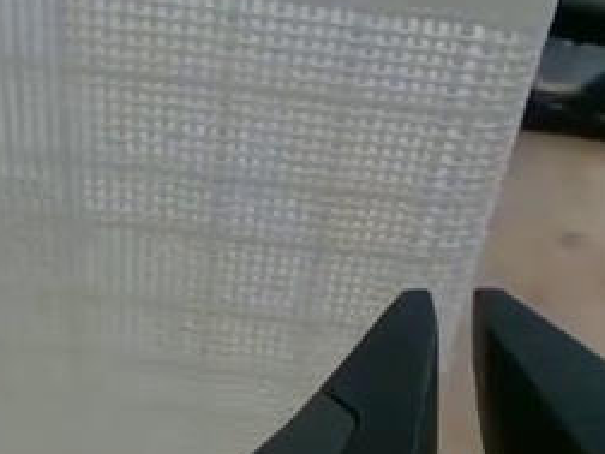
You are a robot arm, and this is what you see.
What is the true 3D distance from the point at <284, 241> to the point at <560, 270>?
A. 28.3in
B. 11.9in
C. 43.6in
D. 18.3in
B
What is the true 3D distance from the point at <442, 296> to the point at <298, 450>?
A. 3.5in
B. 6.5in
B
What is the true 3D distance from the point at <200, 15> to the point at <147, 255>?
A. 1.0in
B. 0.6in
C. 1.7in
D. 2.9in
D
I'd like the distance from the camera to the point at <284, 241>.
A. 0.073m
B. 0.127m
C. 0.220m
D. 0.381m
C
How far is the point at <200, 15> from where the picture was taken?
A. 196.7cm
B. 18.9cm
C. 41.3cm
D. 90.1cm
B
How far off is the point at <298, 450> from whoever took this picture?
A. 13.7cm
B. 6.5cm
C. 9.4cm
B
